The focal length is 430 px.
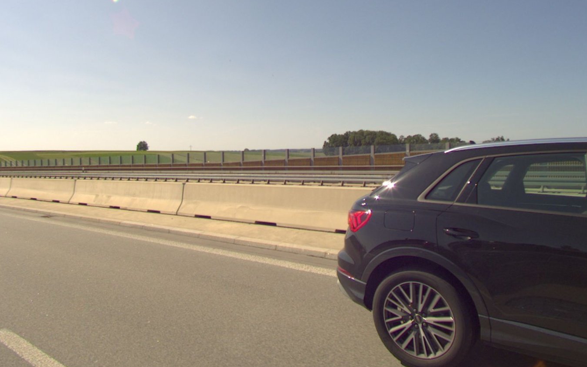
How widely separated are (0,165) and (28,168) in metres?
10.1

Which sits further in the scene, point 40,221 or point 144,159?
point 144,159

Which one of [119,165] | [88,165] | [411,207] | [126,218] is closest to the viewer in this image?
[411,207]

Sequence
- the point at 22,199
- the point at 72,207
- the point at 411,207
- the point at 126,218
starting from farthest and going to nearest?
the point at 22,199 > the point at 72,207 > the point at 126,218 > the point at 411,207

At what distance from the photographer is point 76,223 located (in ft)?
36.9

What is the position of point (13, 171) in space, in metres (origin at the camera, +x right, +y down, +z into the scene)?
(-37.37, -1.50, 55.57)

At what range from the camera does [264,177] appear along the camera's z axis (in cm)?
2678

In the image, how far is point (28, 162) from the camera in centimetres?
5309

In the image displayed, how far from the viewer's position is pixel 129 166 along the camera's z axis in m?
38.7

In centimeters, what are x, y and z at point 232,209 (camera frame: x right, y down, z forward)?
(-138, 56, 982)

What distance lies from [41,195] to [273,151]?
48.5 ft

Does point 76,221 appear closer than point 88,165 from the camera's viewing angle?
Yes

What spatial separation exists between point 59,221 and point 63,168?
130ft

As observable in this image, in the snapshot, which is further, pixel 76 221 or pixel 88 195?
pixel 88 195

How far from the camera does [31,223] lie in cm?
1136

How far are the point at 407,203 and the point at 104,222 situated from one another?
916 centimetres

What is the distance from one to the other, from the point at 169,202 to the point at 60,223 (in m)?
3.11

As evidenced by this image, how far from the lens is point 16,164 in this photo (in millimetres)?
55469

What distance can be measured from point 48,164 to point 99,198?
42.7m

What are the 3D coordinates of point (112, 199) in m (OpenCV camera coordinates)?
(-5.52, 0.49, 12.97)

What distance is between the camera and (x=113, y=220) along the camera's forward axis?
10928mm

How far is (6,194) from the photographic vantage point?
18236mm

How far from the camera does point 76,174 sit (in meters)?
42.4
